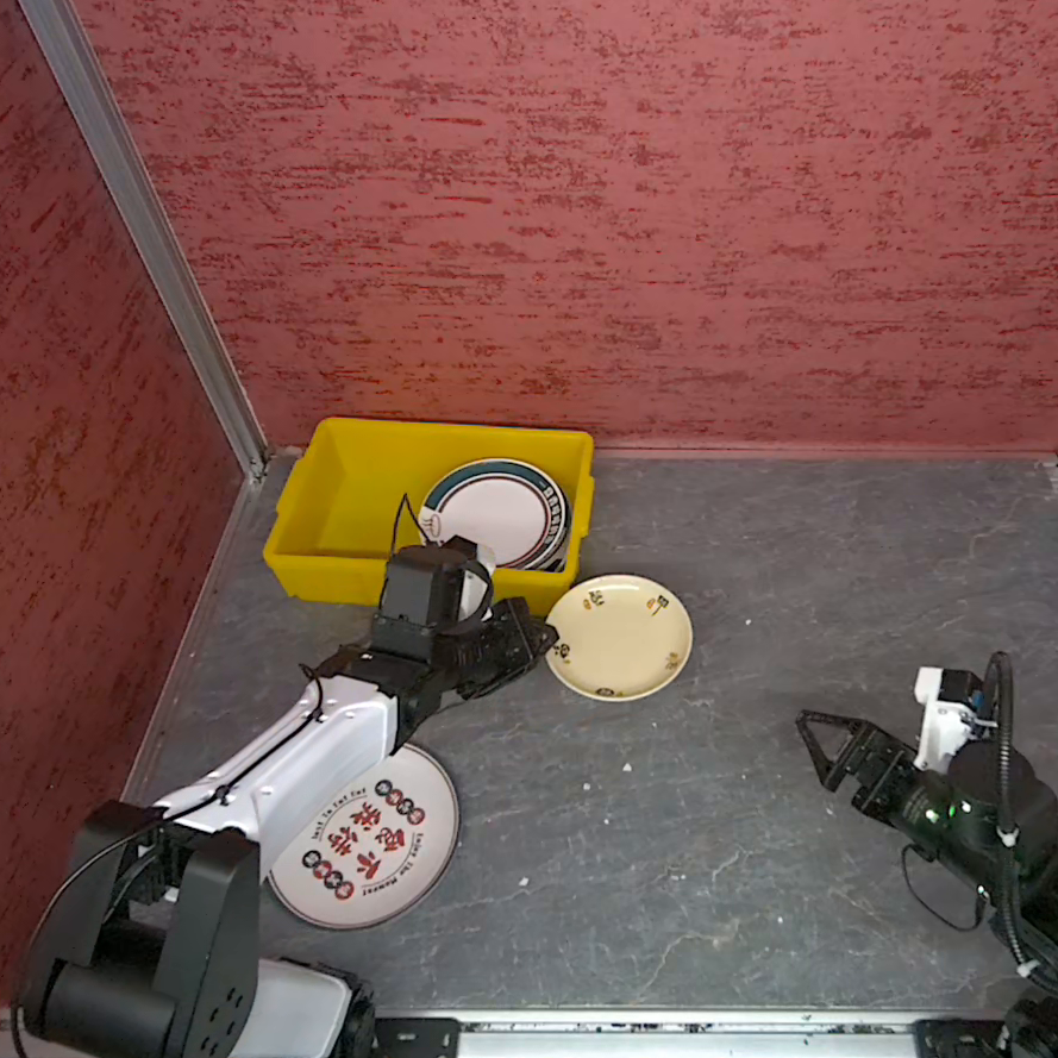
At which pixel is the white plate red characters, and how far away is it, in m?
(384, 856), 0.868 m
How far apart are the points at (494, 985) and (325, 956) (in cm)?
16.5
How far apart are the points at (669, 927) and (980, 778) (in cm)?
36.4
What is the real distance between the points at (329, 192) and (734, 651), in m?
0.706
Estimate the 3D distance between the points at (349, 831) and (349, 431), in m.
0.532
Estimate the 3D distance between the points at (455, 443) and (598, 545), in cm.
24.1
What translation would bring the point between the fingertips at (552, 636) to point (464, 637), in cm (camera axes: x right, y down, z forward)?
-6.6, -1.4, -13.0
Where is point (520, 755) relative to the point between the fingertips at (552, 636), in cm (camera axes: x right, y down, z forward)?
-4.1, 13.8, 6.0
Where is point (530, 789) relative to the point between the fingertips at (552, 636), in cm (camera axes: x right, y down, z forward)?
-2.7, 16.8, 3.2
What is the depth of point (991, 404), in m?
1.217
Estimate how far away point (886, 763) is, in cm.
70.3
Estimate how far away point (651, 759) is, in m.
0.950
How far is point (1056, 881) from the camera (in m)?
0.621
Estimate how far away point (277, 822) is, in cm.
50.2
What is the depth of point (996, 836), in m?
0.587
